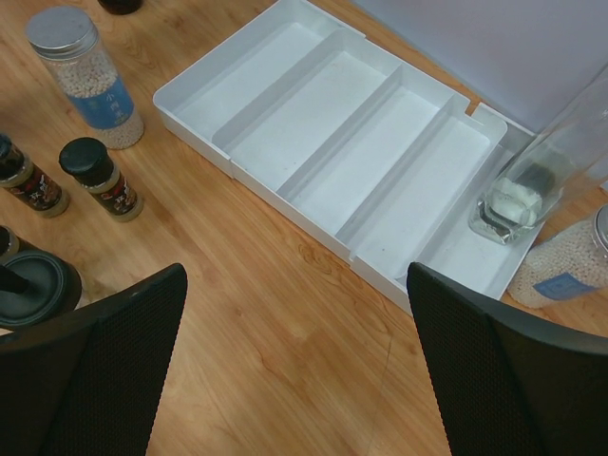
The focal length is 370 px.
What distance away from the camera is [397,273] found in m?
0.401

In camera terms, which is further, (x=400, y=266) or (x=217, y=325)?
(x=400, y=266)

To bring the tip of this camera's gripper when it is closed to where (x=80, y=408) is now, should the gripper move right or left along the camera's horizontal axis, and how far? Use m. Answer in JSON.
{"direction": "left", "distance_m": 0.046}

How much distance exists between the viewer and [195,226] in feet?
1.371

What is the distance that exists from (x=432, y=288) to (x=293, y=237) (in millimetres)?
297

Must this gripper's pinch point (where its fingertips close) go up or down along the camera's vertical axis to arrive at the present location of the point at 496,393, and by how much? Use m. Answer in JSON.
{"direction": "down", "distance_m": 0.019}

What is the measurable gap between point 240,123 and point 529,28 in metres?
0.371

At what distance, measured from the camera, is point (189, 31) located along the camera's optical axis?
0.546 m

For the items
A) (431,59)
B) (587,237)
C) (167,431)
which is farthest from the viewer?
(431,59)

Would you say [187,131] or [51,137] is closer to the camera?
[187,131]

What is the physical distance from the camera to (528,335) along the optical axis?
0.078 meters

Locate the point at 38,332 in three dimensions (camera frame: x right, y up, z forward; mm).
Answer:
(-60, -24, 83)

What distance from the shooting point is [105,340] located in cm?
8.9

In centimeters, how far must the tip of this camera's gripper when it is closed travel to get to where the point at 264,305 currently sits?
24.7

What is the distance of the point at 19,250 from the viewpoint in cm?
33.0

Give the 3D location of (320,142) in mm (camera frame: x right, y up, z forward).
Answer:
(26, 107, 467)

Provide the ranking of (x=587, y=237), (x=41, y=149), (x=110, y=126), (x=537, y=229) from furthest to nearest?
(x=41, y=149)
(x=110, y=126)
(x=537, y=229)
(x=587, y=237)

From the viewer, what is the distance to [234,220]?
0.423 metres

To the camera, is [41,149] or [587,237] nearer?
[587,237]

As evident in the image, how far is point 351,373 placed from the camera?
361 mm

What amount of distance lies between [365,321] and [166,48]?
1.528 feet

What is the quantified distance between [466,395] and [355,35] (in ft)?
1.663

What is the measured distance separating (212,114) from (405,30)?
338 millimetres

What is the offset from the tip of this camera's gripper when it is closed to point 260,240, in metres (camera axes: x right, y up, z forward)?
(-0.043, 0.004, 0.265)

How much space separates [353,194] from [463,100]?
0.193m

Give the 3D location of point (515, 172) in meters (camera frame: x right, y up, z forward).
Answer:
(0.217, 0.054, 0.368)

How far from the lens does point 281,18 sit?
54.0cm
